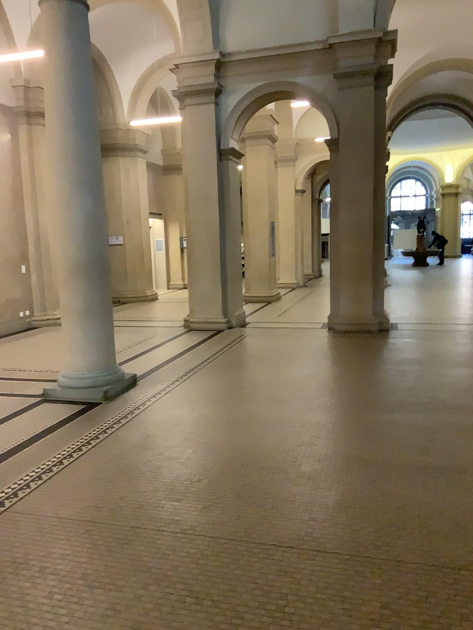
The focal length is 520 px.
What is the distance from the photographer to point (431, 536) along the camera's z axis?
2693 mm

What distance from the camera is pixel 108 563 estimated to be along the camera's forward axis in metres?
2.56

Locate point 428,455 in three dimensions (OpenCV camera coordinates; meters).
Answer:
(1.36, 1.03, 3.67)

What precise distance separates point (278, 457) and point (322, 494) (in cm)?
61

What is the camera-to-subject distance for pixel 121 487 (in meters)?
3.35

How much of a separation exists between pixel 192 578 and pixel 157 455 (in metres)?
1.47

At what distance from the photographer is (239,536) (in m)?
2.76

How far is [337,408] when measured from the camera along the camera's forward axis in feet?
15.4

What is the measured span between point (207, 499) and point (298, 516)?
1.88 ft

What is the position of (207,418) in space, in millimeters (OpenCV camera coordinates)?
(-250, 967, 4582)

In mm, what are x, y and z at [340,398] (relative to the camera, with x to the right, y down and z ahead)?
(985, 855, 4930)

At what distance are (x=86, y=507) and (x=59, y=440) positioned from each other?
1.19 m

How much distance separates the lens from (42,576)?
2482mm

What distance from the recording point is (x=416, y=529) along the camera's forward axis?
276cm

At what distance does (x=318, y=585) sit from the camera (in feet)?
7.70

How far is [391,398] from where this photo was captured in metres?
4.85
